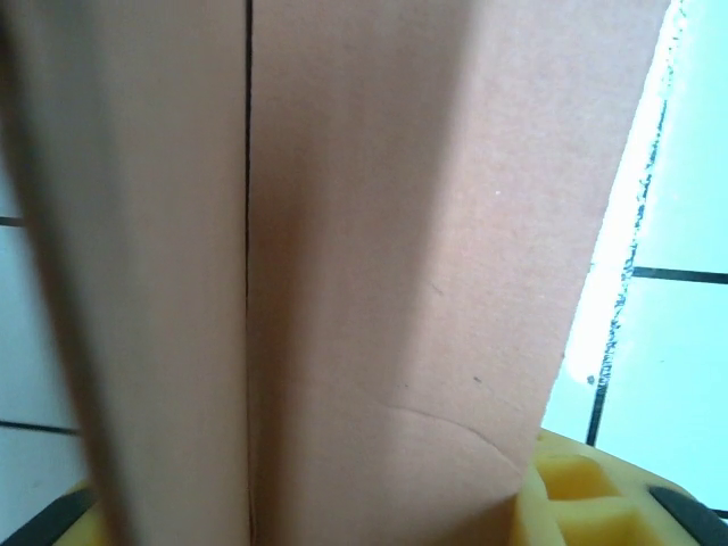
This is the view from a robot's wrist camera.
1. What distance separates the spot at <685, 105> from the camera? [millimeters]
152 mm
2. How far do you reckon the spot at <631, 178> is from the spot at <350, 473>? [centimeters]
15.1 cm
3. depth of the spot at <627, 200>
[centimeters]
16.1 cm
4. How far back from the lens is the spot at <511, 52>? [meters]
0.046 m
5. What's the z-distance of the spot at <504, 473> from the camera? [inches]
2.4 in
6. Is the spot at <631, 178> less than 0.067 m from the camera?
no
